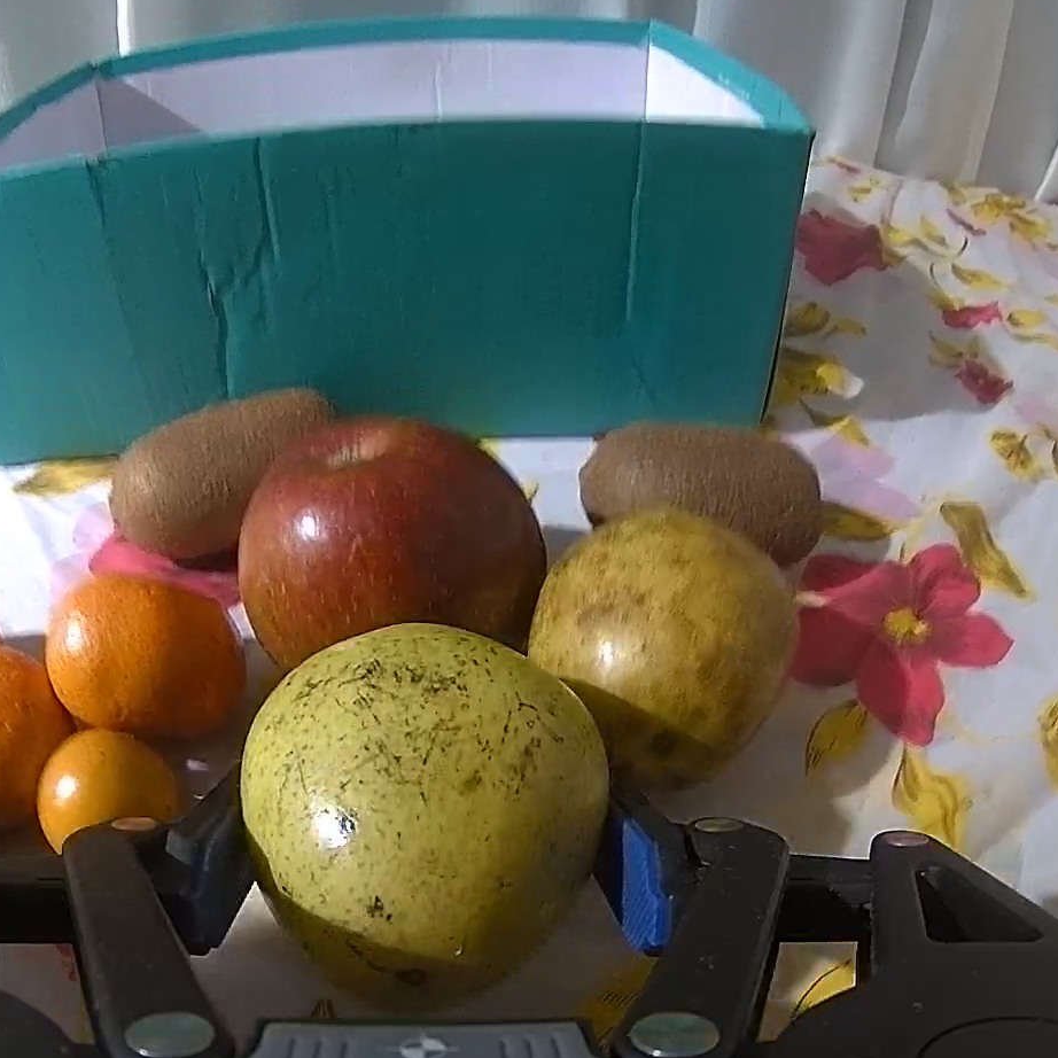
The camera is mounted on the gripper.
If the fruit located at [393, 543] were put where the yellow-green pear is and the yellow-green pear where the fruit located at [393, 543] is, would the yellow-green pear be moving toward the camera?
no
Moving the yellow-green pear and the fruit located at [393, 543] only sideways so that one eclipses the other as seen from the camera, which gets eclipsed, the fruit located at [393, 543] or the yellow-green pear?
the fruit
